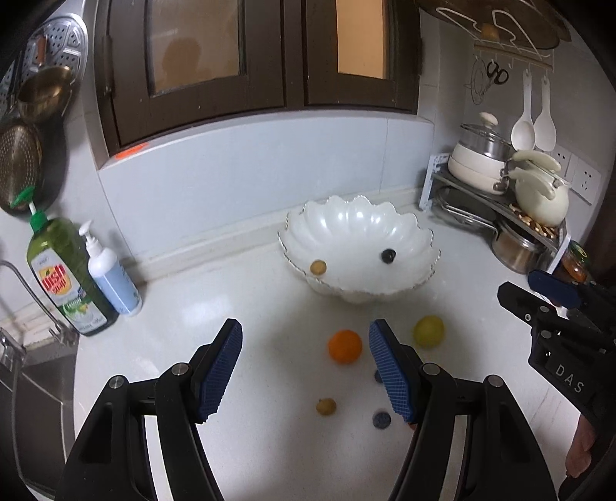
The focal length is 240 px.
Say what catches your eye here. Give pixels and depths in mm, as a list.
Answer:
- white table [270,308]: 369 mm
- tan berry [318,267]: 401 mm
- white scalloped bowl [358,247]: 470 mm
- dark berry [388,255]: 419 mm

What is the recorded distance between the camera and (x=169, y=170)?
329 millimetres

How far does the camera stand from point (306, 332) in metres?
0.336

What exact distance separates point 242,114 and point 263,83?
0.078 meters

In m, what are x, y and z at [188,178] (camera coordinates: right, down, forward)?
(-0.202, -0.145, 0.355)

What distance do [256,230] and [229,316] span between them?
0.614 ft

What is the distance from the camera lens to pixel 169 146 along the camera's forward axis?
12.04 inches

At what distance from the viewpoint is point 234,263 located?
451 millimetres

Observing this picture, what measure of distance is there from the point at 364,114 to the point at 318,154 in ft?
0.523

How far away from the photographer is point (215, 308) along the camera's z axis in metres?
0.368

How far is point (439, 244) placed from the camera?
0.488 m

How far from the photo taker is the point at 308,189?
1.574 feet

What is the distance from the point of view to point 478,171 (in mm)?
404

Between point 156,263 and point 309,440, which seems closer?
point 309,440

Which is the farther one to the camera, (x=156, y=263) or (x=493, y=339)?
(x=156, y=263)

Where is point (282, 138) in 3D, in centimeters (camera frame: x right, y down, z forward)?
(-4.1, -22.3, 38.7)

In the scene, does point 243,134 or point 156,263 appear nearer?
point 243,134

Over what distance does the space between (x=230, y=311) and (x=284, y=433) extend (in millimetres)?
210
